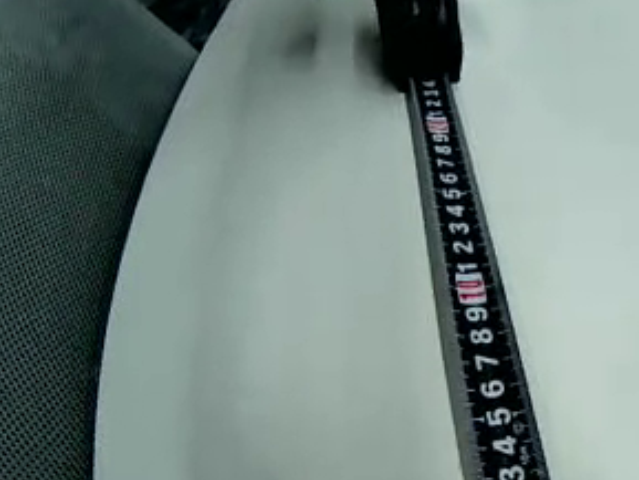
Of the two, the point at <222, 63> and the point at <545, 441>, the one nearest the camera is the point at <545, 441>.
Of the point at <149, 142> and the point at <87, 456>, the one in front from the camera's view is the point at <87, 456>.
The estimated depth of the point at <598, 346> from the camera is 0.145 m.
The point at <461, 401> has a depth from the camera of 0.147 m.
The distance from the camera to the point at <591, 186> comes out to 0.186 m.
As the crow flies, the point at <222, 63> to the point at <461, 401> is 0.343 m.
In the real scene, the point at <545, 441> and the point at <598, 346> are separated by 0.042 m, point to point.
